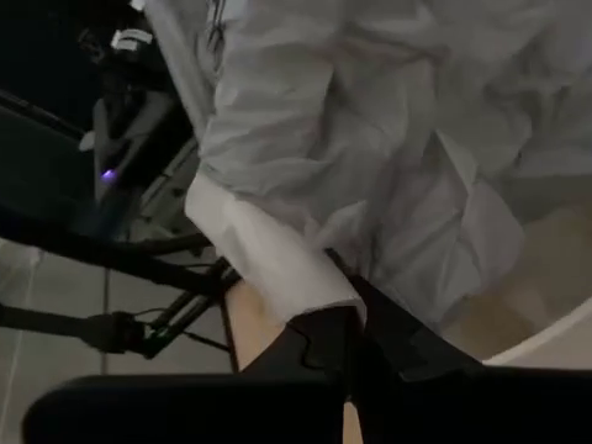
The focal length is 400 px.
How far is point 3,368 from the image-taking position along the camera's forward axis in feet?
12.66

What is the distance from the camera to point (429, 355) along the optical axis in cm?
6.1

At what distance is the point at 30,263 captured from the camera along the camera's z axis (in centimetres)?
428.0

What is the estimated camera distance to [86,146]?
2.22 m

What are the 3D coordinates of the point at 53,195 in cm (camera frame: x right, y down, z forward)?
(-137.5, -14.9, 229.5)

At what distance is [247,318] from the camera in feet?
2.61

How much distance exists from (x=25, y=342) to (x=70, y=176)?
2416 millimetres

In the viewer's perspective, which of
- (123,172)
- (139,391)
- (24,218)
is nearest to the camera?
(139,391)

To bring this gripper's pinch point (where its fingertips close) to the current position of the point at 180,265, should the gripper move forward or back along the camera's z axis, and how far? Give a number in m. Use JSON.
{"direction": "forward", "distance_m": 0.687}

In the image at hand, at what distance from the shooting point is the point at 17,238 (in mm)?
602

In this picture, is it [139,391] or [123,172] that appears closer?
[139,391]

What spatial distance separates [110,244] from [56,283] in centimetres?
397.9

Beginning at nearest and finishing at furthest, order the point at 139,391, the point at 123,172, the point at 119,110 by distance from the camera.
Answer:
the point at 139,391 → the point at 123,172 → the point at 119,110

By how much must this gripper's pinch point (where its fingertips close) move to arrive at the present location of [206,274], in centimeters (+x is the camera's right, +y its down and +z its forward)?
(-19.9, 9.0, 72.7)

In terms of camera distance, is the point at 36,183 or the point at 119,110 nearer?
the point at 119,110

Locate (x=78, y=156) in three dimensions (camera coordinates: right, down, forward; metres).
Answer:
(-1.217, -0.368, 2.263)

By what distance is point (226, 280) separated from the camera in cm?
86.5

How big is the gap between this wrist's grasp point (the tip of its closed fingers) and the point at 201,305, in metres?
0.86

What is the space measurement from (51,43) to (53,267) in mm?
2894

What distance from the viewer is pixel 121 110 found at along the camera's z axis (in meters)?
1.27

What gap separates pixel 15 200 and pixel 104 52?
2.20 m

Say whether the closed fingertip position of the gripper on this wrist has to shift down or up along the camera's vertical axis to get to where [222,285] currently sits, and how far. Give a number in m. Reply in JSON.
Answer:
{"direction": "down", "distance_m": 0.117}

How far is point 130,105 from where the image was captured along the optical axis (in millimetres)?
1226

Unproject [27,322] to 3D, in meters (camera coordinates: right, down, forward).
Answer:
(-0.500, 0.188, 0.751)

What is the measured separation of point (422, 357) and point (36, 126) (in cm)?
258.2

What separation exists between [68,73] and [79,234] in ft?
6.33

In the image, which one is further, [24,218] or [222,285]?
[222,285]
